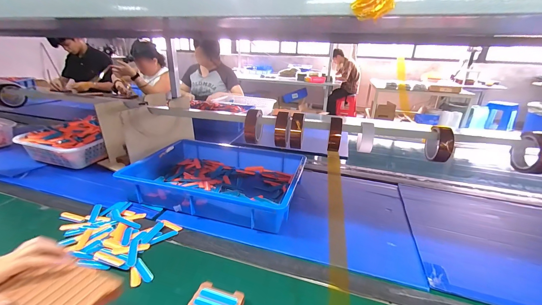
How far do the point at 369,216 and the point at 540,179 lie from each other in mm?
759

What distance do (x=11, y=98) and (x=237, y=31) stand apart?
1392 mm

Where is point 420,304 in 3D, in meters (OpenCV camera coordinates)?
(0.239, 0.244, 0.401)

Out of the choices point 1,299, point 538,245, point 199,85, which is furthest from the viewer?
point 199,85

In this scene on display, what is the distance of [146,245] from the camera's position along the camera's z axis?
0.494m

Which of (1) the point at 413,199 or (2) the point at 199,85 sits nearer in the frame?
(1) the point at 413,199

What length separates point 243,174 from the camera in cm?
78.3

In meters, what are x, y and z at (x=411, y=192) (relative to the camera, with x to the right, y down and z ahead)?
(0.408, 0.116, 0.726)

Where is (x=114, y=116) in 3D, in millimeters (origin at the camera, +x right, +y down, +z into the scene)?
(-502, -115, 802)

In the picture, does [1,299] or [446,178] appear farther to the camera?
[446,178]

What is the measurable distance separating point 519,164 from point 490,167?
0.379m

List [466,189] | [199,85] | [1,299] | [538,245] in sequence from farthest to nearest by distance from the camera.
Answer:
[199,85], [466,189], [538,245], [1,299]

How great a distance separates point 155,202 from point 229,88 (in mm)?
1458

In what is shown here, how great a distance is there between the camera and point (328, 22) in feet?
7.520

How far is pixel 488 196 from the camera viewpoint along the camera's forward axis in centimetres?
72.8

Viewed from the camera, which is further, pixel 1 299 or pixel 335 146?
pixel 335 146

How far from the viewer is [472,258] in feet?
1.772

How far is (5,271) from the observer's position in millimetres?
326

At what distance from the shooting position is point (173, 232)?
0.533 meters

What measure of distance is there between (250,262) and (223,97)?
1406mm

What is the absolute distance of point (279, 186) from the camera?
28.42 inches

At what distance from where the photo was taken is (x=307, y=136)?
76.5 centimetres

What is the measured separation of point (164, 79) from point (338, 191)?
198.8 cm
